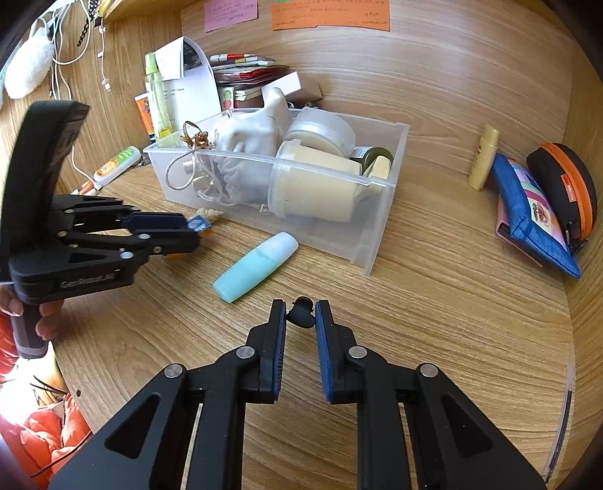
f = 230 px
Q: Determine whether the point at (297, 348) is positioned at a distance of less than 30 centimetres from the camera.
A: Yes
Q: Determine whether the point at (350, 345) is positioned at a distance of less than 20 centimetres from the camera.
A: Yes
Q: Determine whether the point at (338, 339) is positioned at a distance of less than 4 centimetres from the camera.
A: No
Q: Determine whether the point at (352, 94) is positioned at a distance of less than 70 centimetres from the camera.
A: Yes
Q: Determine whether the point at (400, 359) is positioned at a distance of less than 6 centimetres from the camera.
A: No
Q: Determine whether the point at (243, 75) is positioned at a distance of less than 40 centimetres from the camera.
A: Yes
